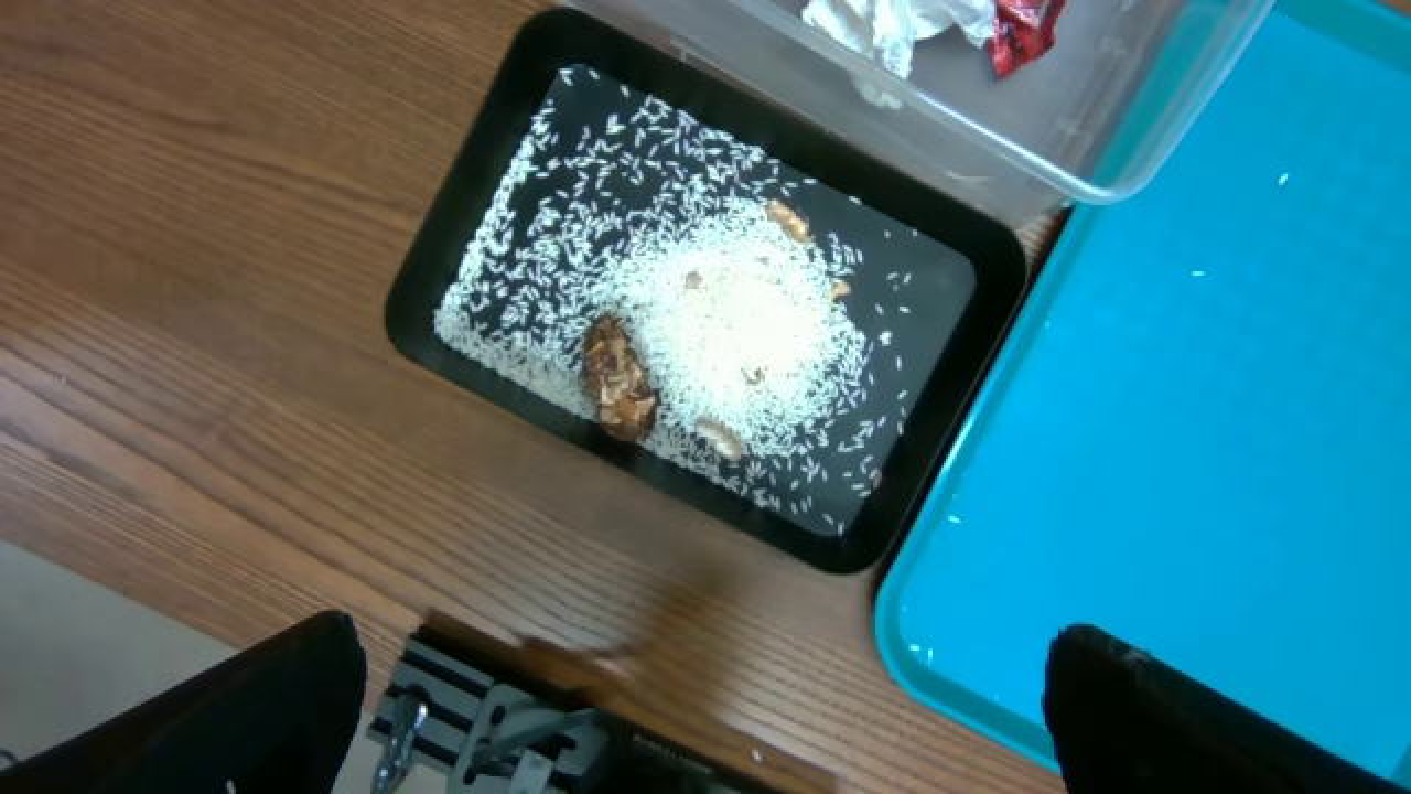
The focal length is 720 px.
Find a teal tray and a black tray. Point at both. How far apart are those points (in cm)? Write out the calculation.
Teal tray: at (1169, 503), depth ≈ 37.3 cm
Black tray: at (565, 40), depth ≈ 35.7 cm
Offset in the image plane ≈ 39.2 cm
Depth offset = 37.3 − 35.7 = 1.6 cm
Straight-line distance = √(offset in the image plane² + depth offset²) = √(39.2² + 1.6²) = 39.2 cm
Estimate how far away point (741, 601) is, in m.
0.382
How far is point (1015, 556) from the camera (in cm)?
37.6
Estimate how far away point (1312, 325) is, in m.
0.367
